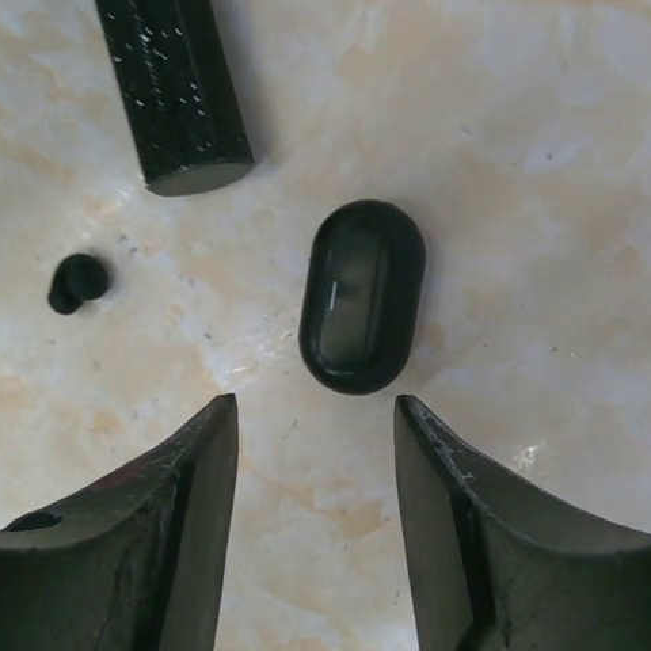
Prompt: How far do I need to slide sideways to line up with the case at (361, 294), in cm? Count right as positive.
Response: 1.4

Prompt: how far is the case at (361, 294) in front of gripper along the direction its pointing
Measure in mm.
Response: 54

